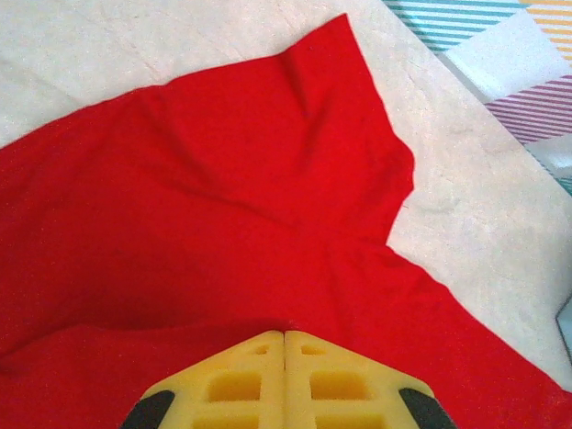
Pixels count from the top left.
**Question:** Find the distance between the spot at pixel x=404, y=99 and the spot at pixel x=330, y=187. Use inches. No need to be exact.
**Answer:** 5

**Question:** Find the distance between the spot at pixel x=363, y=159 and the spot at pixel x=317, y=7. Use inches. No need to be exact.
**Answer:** 5

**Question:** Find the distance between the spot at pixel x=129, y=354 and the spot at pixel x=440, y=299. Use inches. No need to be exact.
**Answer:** 10

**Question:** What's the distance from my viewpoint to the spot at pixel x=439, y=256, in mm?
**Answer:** 342

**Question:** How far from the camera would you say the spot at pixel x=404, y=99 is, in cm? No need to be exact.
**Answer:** 33

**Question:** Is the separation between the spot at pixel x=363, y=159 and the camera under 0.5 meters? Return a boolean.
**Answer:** True

